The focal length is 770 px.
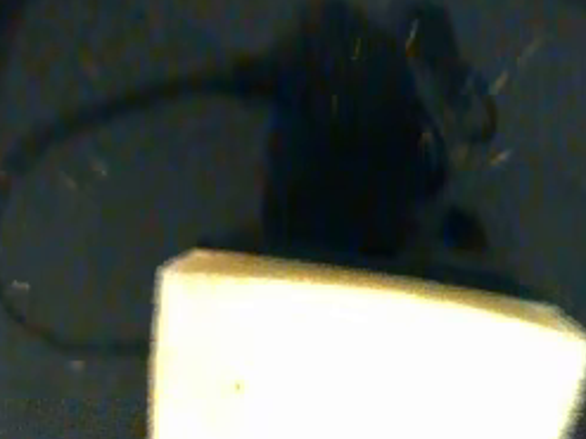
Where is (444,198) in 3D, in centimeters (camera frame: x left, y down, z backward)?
(-2.5, -0.3, -12.7)

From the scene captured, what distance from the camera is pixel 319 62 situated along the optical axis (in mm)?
125

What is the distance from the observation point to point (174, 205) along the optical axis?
13.0 cm

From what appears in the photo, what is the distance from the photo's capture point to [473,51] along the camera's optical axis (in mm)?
123

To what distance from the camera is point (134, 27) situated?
12.6 centimetres

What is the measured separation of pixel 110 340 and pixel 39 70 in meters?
0.047

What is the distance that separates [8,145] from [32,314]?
0.029 m

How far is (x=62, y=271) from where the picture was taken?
133 millimetres

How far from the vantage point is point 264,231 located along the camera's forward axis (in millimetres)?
129

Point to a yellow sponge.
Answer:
[361, 414]

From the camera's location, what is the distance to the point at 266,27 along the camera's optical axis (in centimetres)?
12.5

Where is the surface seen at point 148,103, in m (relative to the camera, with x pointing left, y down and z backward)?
(0.023, -0.019, -0.128)

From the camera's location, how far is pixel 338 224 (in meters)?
0.129

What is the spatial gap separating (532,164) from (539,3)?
2.5 cm

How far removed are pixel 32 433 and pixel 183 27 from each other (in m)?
0.077
